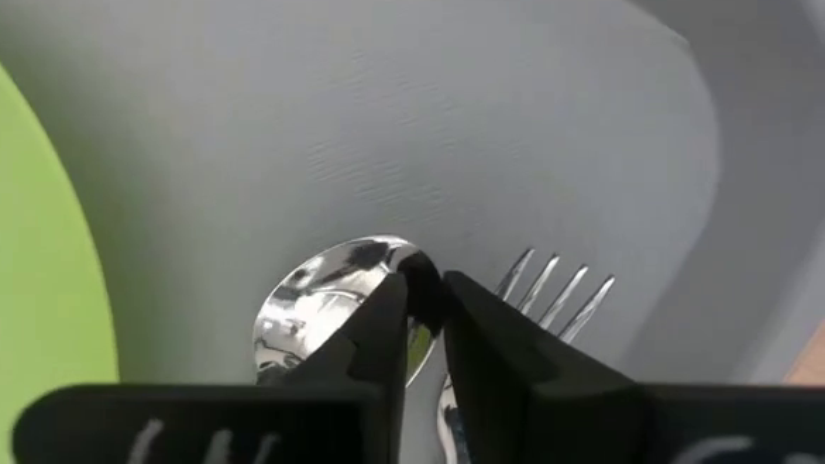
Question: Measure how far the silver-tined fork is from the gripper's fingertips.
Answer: 4.7cm

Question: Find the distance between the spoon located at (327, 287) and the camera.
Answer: 12.3cm

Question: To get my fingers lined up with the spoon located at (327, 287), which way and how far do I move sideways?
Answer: left: 2.4cm

